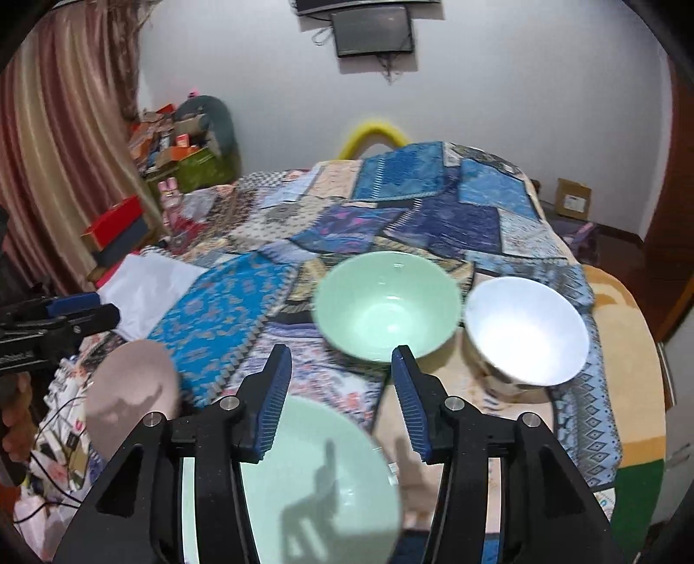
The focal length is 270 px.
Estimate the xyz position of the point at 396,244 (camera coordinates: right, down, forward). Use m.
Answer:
(0.091, -0.070, 0.414)

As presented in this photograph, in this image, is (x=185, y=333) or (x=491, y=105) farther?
(x=491, y=105)

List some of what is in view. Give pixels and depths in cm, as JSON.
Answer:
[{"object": "white bowl", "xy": [525, 330], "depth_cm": 25.4}, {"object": "green plates", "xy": [321, 473], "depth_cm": 17.7}, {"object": "green bowl", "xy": [386, 304], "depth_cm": 31.3}]

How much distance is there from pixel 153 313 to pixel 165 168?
111.5 centimetres

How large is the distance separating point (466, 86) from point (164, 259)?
1549 mm

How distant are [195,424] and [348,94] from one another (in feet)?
5.17

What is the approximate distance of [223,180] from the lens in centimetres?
153.7

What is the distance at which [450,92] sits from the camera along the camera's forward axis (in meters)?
1.03

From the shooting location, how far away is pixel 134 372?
251 mm

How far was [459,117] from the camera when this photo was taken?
3.659 feet

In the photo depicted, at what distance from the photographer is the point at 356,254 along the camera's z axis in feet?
1.34

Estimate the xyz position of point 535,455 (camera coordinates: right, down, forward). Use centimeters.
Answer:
(5.4, 4.5, 4.7)

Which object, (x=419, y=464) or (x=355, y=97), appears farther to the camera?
(x=355, y=97)

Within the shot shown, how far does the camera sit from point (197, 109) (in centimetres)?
125.2

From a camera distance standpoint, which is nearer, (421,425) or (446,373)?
(421,425)

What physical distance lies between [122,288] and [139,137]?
1.44 metres

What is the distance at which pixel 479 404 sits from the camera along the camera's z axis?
0.20 meters

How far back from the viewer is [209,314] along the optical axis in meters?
0.35
